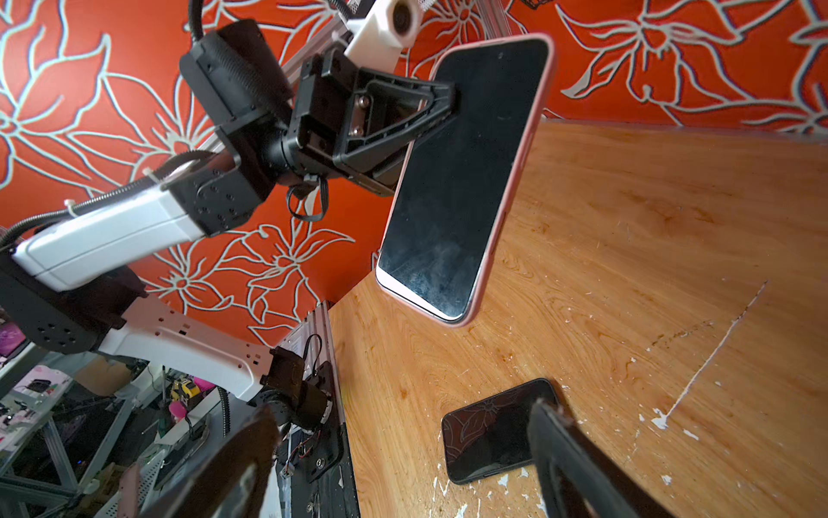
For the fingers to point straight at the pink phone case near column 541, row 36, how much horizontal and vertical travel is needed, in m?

0.07 m right, 0.11 m up

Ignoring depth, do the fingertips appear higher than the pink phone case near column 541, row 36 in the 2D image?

no

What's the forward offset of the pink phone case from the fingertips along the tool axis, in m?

~0.12 m

